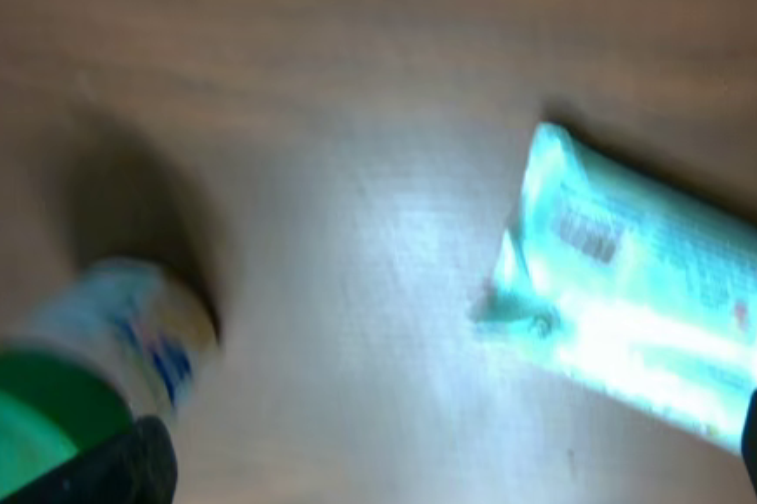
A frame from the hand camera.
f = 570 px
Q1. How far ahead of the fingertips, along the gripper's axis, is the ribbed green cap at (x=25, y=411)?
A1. 6.3 cm from the fingertips.

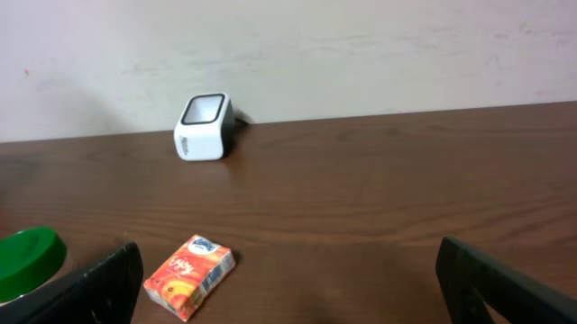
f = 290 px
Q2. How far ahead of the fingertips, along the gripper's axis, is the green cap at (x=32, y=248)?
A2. 12.8 cm from the fingertips.

